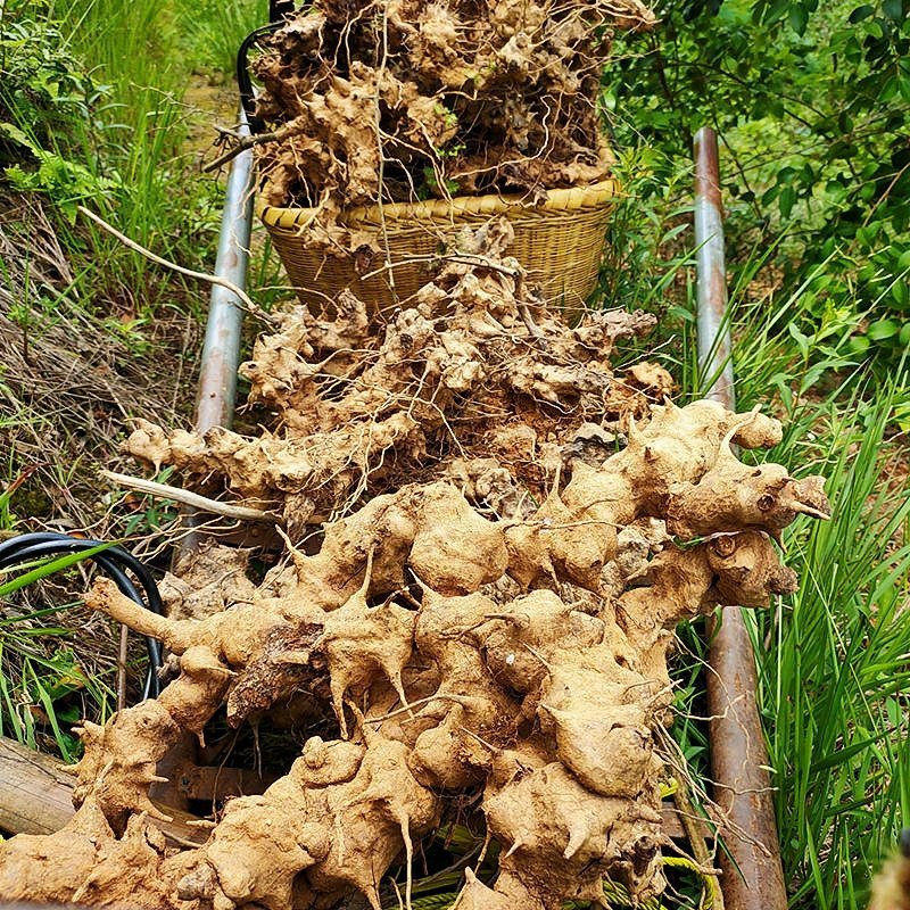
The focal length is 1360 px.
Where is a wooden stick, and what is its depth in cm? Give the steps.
Location: (174, 265)
Edge pixels: (76, 208), (272, 317)
Span in pixels = √((272 − 76)² + (317 − 208)²) = 224 px
Physical span ≈ 25.9 cm
Depth = focal length × physical span ÷ span in pixels = 1360 × 25.9 ÷ 224 = 157.2 cm
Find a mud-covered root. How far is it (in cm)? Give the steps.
Location: (146, 738)
Edge pixels: (80, 804), (216, 656)
Span in pixels = √((216 − 80)² + (804 − 656)²) = 201 px
Physical span ≈ 17.8 cm
Depth = focal length × physical span ÷ span in pixels = 1360 × 17.8 ÷ 201 = 120.4 cm
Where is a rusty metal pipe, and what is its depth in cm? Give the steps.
Location: (214, 391)
Edge pixels: (174, 807), (242, 113)
Span in pixels = √((242 − 174)² + (807 − 113)²) = 697 px
Physical span ≈ 86.8 cm
Depth = focal length × physical span ÷ span in pixels = 1360 × 86.8 ÷ 697 = 169.4 cm
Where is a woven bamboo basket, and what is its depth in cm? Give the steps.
Location: (433, 224)
Edge pixels: (280, 255), (604, 234)
Span in pixels = √((604 − 280)² + (255 − 234)²) = 325 px
Physical span ≈ 40.4 cm
Depth = focal length × physical span ÷ span in pixels = 1360 × 40.4 ÷ 325 = 169.1 cm
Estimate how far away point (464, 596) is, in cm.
119.8
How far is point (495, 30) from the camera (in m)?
1.667
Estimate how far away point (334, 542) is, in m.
1.269
